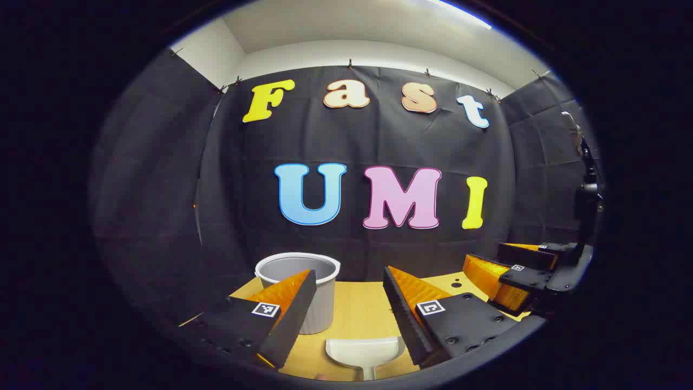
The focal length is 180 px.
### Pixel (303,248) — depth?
808 mm

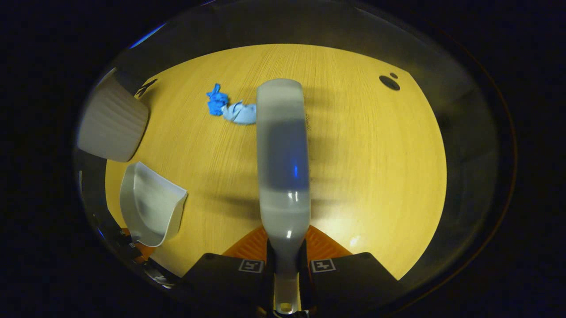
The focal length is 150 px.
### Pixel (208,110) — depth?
211 mm

